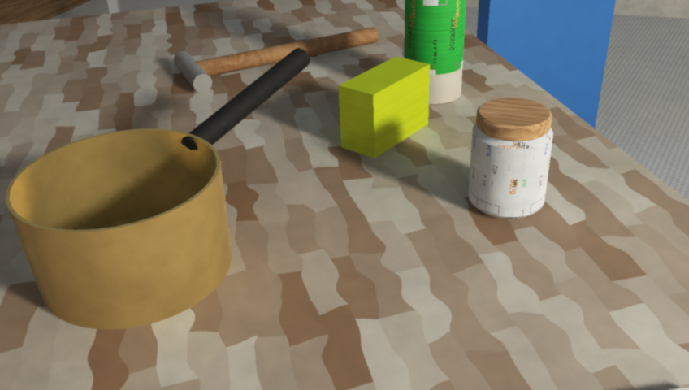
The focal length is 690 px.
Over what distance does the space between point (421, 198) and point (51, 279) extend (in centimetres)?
35.0

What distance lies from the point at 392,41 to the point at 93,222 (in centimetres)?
61.7

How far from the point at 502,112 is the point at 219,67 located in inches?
19.74

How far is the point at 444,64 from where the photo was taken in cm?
86.6

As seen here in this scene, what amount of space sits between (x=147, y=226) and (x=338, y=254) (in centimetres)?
18.2

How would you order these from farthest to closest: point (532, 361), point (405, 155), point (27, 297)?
1. point (405, 155)
2. point (27, 297)
3. point (532, 361)

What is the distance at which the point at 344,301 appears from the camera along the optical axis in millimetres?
563

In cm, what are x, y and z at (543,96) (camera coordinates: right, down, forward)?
(25.9, -12.9, 90.0)

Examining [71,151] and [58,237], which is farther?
[71,151]

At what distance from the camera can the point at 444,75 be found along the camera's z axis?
2.868 ft

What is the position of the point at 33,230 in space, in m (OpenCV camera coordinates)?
(-0.228, 0.026, 0.506)

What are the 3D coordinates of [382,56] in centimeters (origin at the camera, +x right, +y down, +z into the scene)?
(5.8, -21.1, 105.2)

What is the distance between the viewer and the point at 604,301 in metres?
0.551

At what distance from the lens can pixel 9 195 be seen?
1.781ft

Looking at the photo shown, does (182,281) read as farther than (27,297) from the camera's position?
No

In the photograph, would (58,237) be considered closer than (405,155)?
Yes

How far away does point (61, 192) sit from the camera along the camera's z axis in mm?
623

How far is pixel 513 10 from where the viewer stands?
7.402ft

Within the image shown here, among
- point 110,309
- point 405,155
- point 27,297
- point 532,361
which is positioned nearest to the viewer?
point 532,361

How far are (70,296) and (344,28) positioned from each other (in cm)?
76.7

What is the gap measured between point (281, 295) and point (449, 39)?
0.432m

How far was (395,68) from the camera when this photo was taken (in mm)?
795

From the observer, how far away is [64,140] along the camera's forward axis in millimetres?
844
